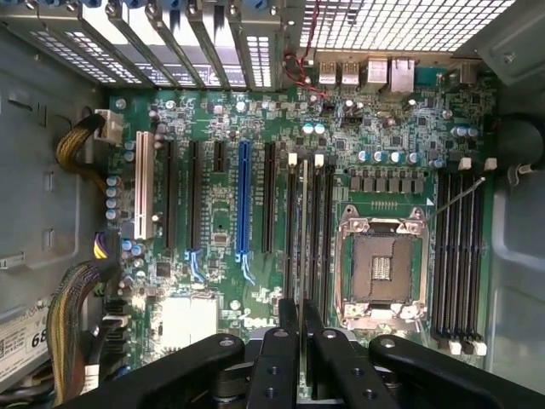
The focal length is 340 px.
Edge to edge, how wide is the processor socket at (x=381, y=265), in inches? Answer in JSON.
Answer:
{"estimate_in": 3.0}
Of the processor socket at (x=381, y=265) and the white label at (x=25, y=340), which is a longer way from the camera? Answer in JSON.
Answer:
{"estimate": "processor socket"}
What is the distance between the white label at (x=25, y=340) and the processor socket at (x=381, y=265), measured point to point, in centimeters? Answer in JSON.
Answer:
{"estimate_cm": 25.6}
